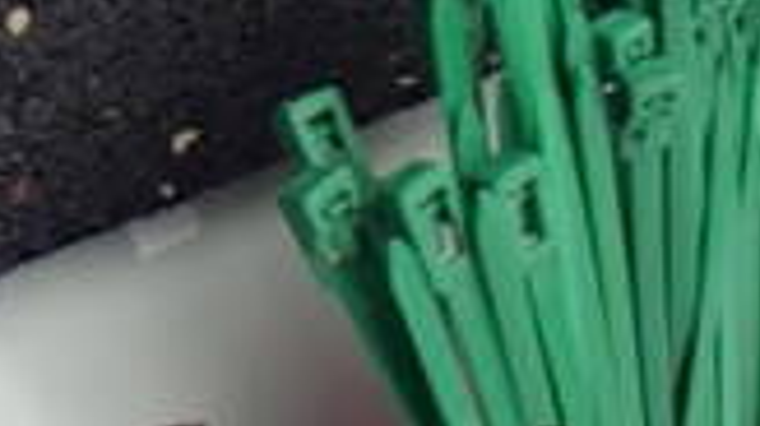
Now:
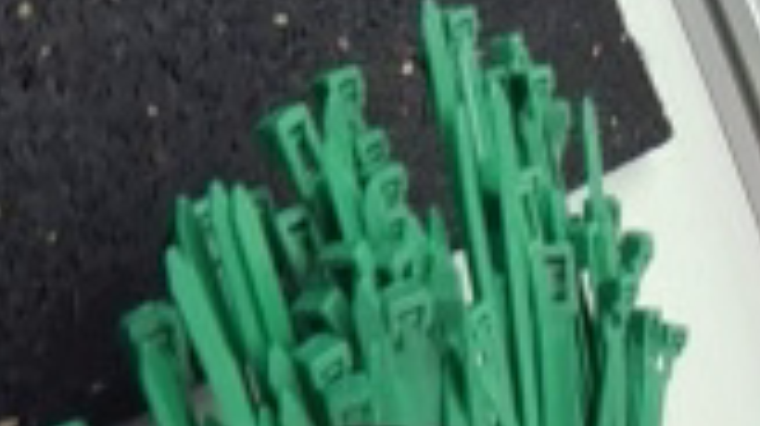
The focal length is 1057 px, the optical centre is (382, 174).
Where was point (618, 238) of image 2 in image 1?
out of view
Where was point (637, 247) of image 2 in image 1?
out of view
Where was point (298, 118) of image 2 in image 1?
out of view
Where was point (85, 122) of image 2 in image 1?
out of view
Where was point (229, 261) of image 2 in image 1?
out of view
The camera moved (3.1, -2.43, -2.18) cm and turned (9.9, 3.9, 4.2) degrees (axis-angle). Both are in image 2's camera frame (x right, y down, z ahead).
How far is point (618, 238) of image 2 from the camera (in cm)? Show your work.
Match in image 1: out of view, so can't triangulate
Estimated depth ≈ 23.3 cm
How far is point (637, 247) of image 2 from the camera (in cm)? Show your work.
Match in image 1: out of view, so can't triangulate
Estimated depth ≈ 23.8 cm
